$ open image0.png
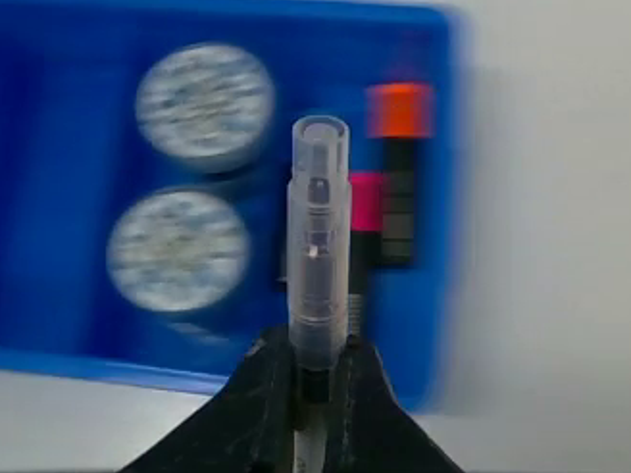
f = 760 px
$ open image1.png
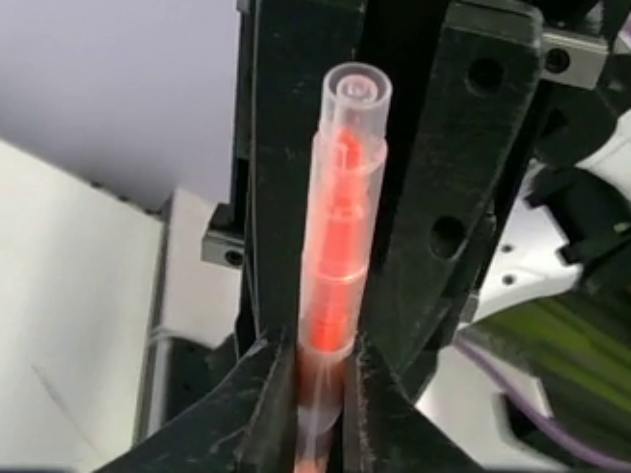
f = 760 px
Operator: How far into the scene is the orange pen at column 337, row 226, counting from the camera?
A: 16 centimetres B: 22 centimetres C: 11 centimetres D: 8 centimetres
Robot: C
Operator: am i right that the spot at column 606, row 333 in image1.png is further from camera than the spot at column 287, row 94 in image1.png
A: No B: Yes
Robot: B
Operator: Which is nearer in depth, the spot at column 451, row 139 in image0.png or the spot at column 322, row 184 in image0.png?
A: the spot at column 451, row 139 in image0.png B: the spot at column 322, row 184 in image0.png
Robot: B
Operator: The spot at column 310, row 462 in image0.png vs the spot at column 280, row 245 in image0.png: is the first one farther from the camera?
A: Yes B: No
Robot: B
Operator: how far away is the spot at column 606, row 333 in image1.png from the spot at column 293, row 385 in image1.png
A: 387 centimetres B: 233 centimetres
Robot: A
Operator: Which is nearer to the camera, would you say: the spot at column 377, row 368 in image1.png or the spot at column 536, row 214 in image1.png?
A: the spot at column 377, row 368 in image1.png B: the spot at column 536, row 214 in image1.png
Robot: A
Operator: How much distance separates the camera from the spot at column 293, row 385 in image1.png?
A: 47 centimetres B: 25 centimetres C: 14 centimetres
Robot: C
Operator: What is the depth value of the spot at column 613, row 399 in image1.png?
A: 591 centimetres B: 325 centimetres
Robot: B
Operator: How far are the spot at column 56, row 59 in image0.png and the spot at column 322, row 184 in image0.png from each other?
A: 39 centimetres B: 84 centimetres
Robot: A
